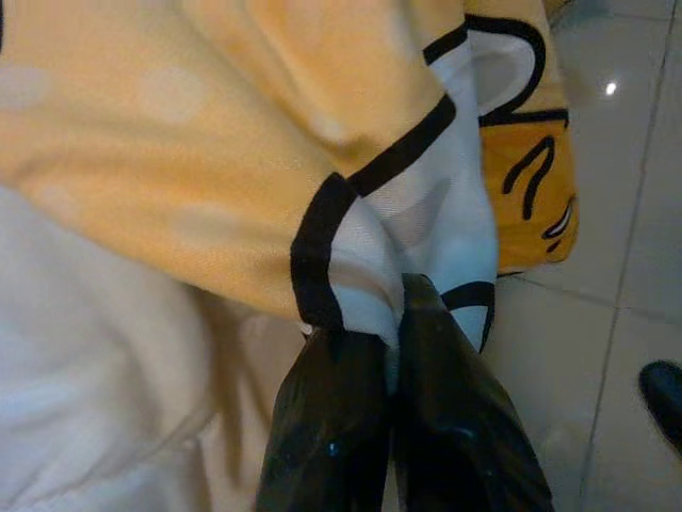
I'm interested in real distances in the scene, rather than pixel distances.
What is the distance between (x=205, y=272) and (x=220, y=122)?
0.079 ft

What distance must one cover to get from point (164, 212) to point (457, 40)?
0.306 feet

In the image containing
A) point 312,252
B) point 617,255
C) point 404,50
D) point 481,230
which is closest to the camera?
point 312,252

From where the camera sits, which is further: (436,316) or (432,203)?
(432,203)

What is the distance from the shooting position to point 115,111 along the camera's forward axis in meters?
0.071

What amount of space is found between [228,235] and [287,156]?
1.6cm

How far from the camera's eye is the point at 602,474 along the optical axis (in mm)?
600

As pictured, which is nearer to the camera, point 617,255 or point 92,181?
point 92,181

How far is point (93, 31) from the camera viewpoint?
0.072 meters

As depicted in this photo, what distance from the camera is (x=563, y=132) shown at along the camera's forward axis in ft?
0.656

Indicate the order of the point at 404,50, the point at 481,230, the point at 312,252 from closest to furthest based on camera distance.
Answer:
the point at 312,252 < the point at 404,50 < the point at 481,230

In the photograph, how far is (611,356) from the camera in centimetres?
66.0

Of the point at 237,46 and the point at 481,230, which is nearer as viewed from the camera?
the point at 237,46

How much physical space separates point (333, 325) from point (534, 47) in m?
0.154

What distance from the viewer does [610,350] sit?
26.15 inches

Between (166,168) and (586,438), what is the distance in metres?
0.720

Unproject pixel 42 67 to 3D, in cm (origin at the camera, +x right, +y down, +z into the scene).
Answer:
(-5.2, -3.2, 7.3)

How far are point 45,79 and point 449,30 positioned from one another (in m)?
0.095

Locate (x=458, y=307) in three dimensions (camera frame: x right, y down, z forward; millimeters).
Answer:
(31, 14, 120)

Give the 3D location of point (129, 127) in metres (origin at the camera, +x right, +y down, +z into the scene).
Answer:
(-0.035, -0.021, 0.070)

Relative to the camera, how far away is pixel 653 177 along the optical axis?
2.506 ft

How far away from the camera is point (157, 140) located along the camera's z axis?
6.9 cm

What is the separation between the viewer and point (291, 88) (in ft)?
0.267
